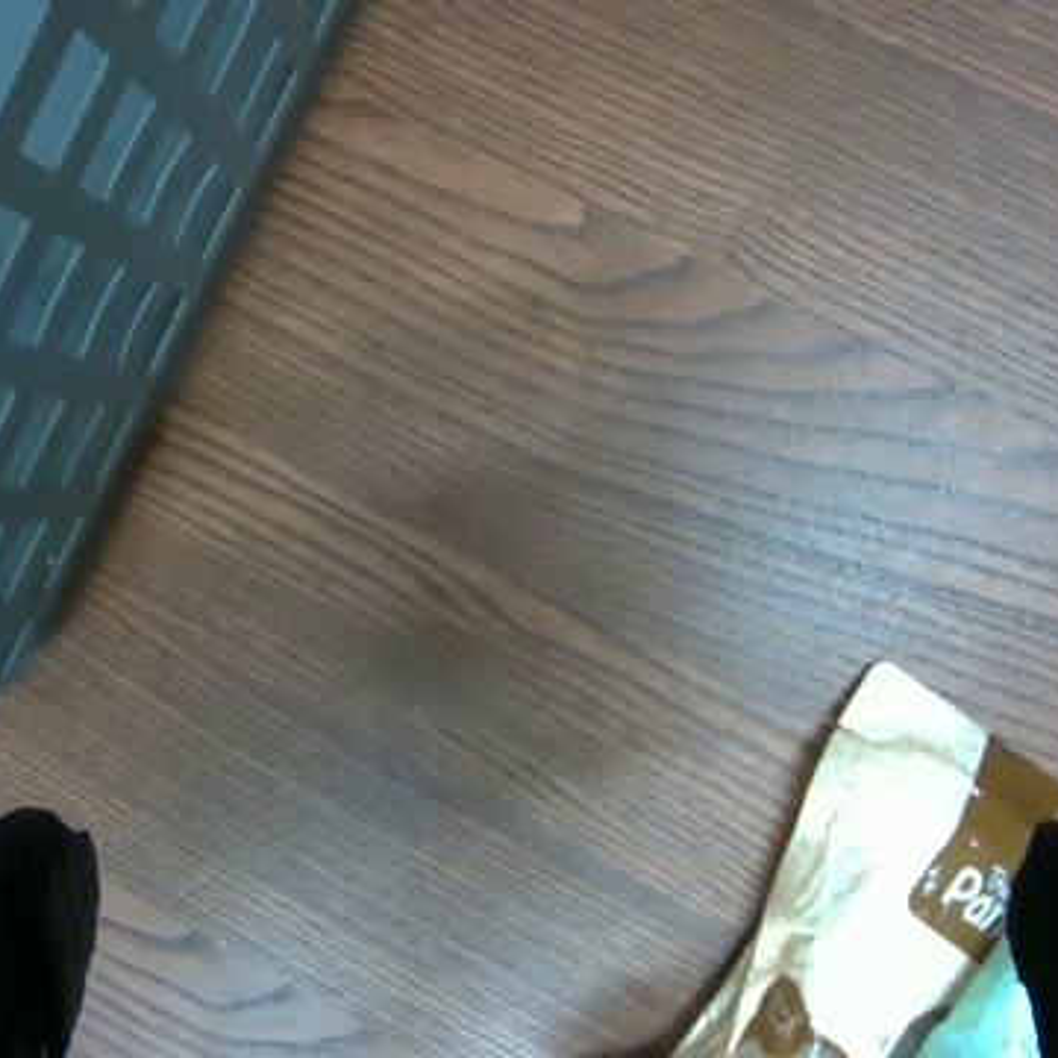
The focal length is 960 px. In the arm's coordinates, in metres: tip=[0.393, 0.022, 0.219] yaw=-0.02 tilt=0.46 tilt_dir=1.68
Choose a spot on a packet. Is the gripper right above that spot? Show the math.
Packet: pixel (874, 944)
Spot straight below the gripper: (578, 634)
Error right in the image ~ 0.094 m
Error up in the image ~ -0.094 m
Image right, in the arm's axes = (cos(yaw), sin(yaw)) = (cos(-0.02), sin(-0.02)) = (1.000, -0.020)
Image up, in the arm's axes = (-sin(yaw), cos(yaw)) = (0.020, 1.000)
Move = error right * image right + error up * image up = 0.094 * (1.000, -0.020) + (-0.094) * (0.020, 1.000) = (0.092, -0.096) m
New position = tip + move = (0.393, 0.022) + (0.092, -0.096) = (0.485, -0.074) m
Length of the move = sqrt(0.092**2 + (-0.096)**2) = 0.133 m
Lined up (within 0.02 m)? 0.133 >= 0.02, so no
